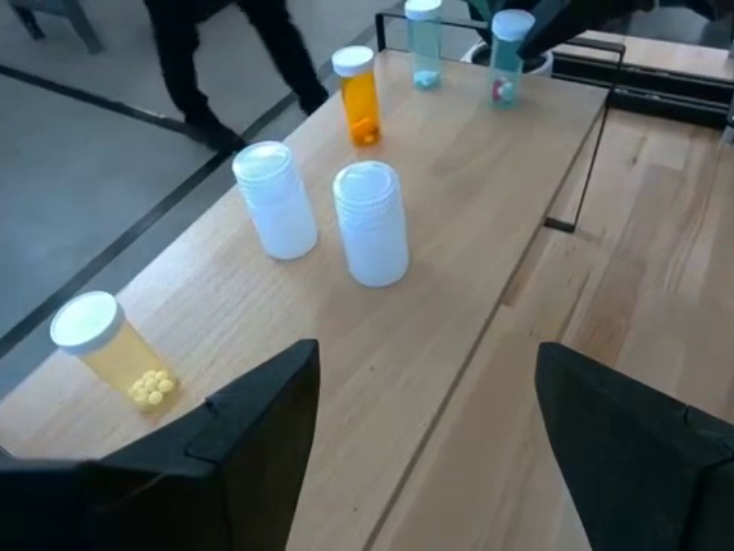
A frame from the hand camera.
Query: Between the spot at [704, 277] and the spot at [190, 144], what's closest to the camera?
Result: the spot at [704, 277]
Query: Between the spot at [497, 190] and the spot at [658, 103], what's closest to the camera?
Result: the spot at [497, 190]
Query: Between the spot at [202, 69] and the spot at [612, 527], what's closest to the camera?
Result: the spot at [612, 527]
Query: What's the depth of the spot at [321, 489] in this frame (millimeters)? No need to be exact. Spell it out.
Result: two hundred six millimetres
